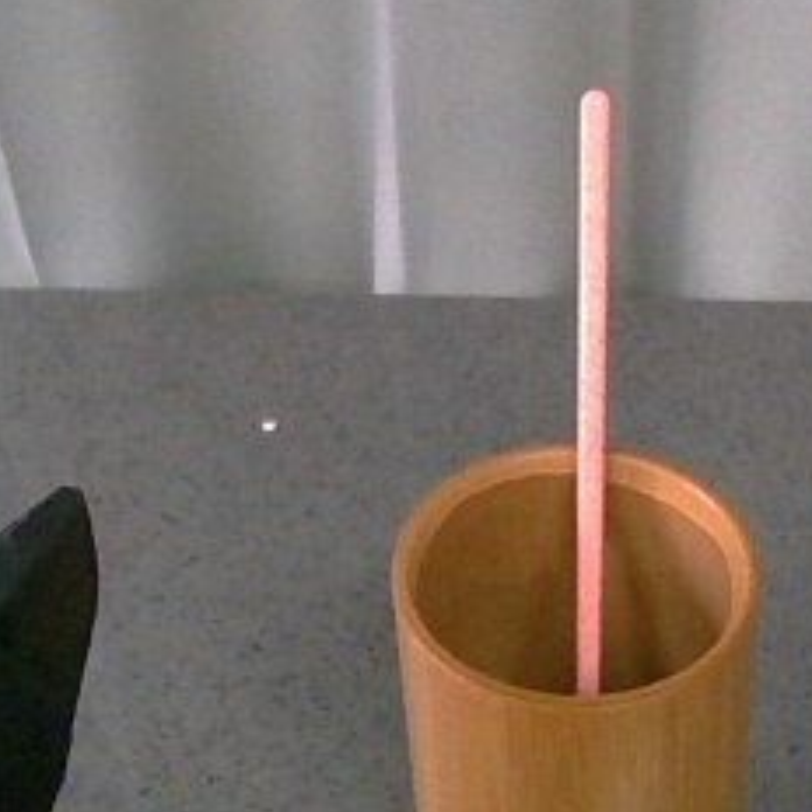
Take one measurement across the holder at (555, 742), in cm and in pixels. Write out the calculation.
True size ≈ 7.5 cm
Opposite edges: (411, 742), (747, 742)
Size in the image = 747 − 411 = 336 px
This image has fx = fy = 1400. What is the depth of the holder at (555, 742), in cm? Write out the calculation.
Depth = focal length × true size ÷ size in the image = 1400 × 7.5 ÷ 336 = 31.2 cm
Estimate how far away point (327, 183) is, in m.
0.668
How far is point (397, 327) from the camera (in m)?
0.631
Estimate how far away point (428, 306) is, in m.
0.645
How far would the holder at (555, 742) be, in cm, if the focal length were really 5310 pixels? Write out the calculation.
Depth = focal length × true size ÷ size in the image = 5310 × 7.5 ÷ 336 = 118.5 cm
